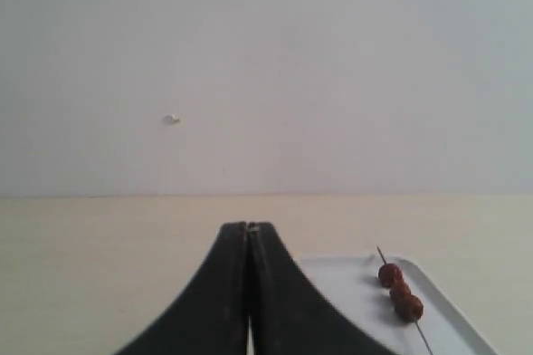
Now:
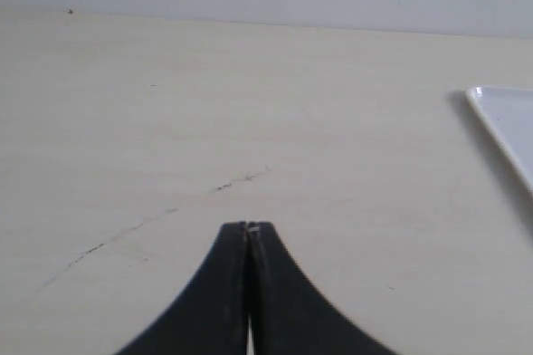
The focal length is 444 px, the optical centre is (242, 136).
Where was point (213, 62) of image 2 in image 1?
[18, 256]
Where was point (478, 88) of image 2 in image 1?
hidden
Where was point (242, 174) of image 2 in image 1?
out of view
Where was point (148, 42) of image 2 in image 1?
out of view
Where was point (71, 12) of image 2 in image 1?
out of view
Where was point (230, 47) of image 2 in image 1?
[42, 233]
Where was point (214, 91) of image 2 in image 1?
[13, 300]
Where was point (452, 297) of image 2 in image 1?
out of view
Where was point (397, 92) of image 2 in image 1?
hidden
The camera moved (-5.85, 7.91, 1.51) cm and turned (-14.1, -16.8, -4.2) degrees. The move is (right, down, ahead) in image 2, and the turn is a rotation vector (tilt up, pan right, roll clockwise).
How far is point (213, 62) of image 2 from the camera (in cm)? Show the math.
Same point in image 1: (18, 256)
Lens distortion: small
With the camera's turn undone = (18, 256) rotated by (14.1, 16.8, 4.2) degrees = (165, 127)
Parallax in y = 127 − 62 = 65 px
Pixels from centre = 127 − 136 = -9 px
Depth = (focal length × move down − pixels from centre × move ahead) / parallax = (444 × 7.91 − (-9) × 1.51) / 65 = (3512.04 − (-13.59)) / 65 = 3525.63 / 65 = 54.2 cm
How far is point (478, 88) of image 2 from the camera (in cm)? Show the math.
Same point in image 1: hidden, so can't triangulate
Depth ≈ 51.8 cm
